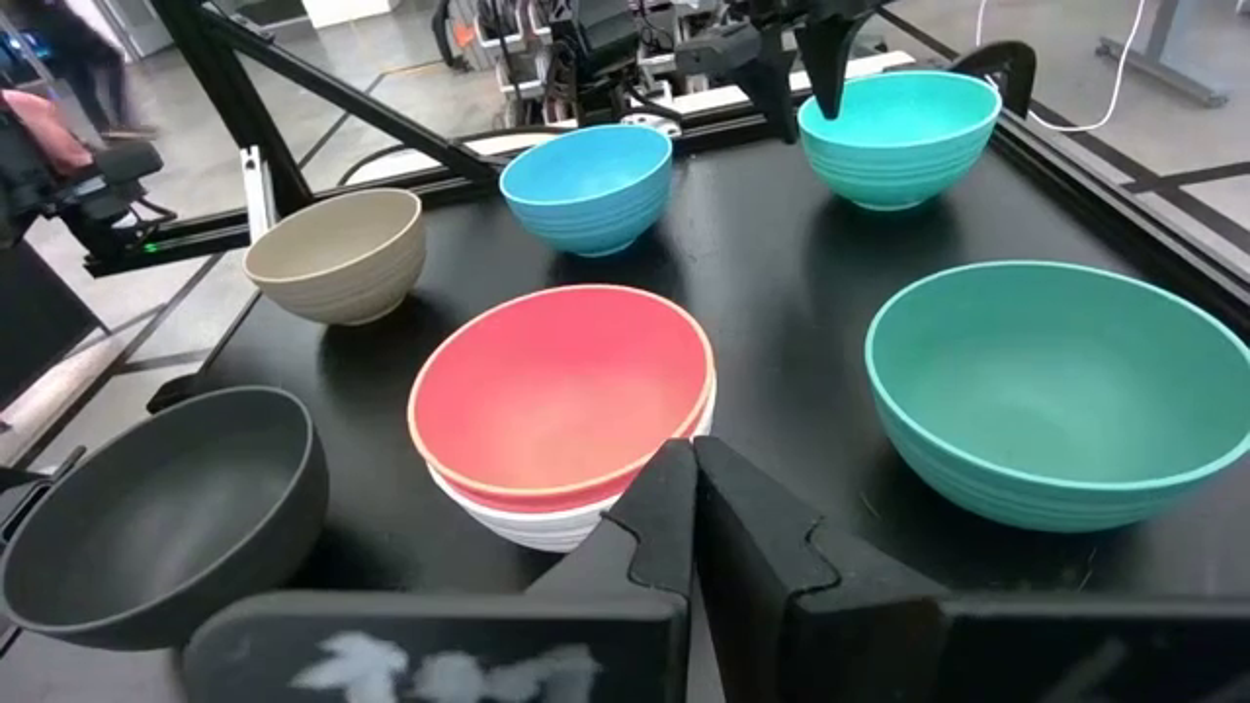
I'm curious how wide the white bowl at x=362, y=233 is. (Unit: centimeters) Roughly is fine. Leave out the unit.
15
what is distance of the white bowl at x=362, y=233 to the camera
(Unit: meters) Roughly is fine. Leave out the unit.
0.59
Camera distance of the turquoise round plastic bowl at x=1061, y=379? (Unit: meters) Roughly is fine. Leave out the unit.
0.33
